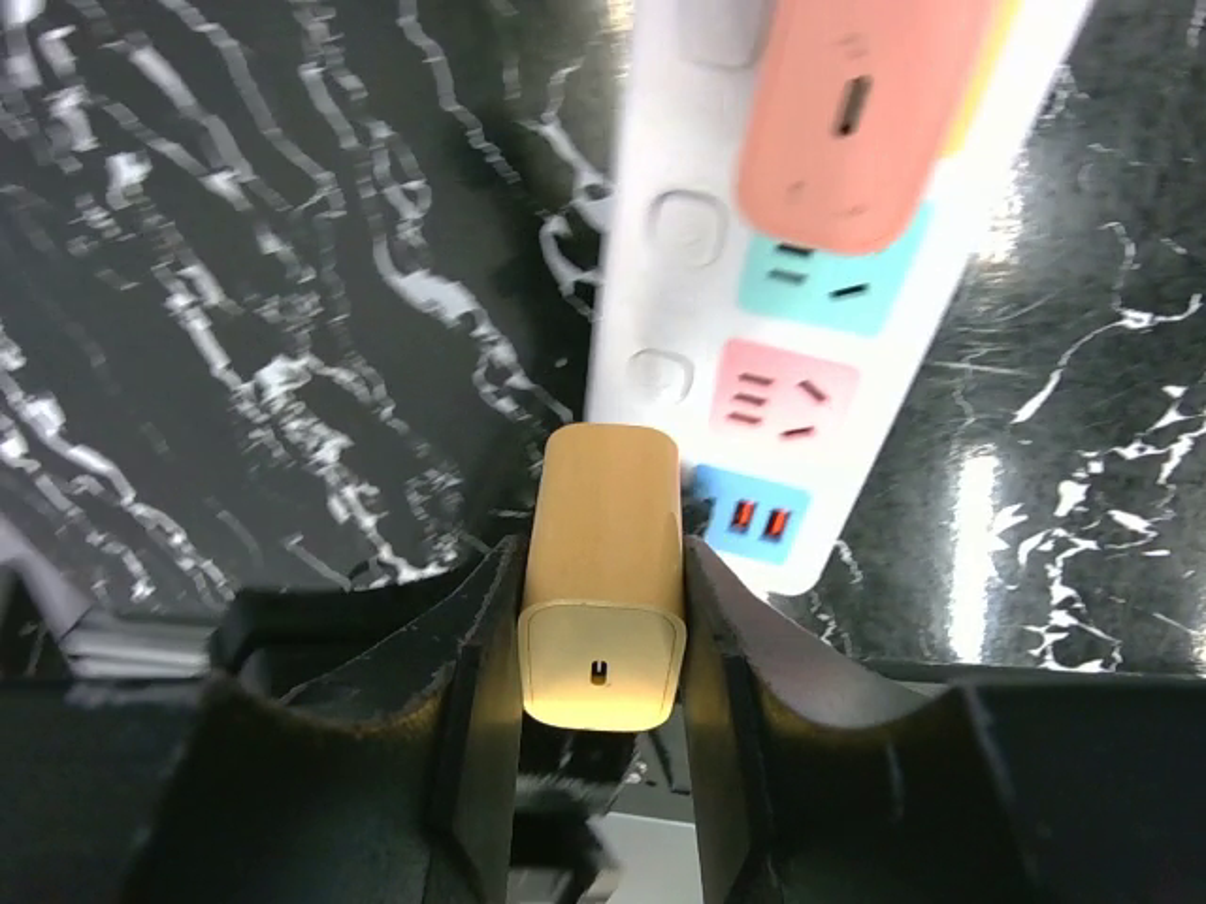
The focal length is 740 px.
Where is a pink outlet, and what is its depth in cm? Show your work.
Position in the image: (781, 396)
Endpoints: (718, 384), (845, 415)
Span in pixels = sqrt((845 - 718)^2 + (415 - 384)^2) = 131 px
Physical span: about 3.2 cm
Distance = focal length * physical span / span in pixels = 740 * 3.2 / 131 = 18.1 cm
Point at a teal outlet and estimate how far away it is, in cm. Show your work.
Position in the image: (811, 287)
Endpoints: (738, 300), (909, 268)
Span in pixels = sqrt((909 - 738)^2 + (300 - 268)^2) = 174 px
Physical span: about 3.7 cm
Distance = focal length * physical span / span in pixels = 740 * 3.7 / 174 = 15.7 cm
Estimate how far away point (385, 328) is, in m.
0.243
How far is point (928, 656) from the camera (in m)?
0.283
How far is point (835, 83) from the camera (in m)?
0.103
